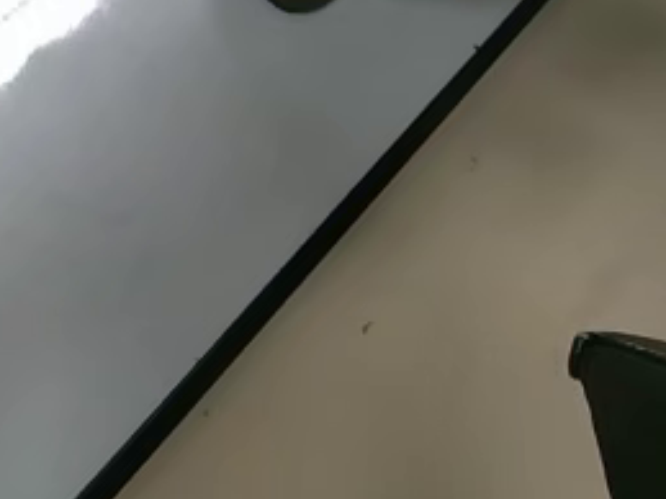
- point x=57, y=153 distance from lens: 15.8 cm.
- point x=441, y=137 distance from lens: 21.8 cm.
- point x=399, y=73 distance from lens: 20.6 cm.
- point x=83, y=351 distance from lens: 15.4 cm.
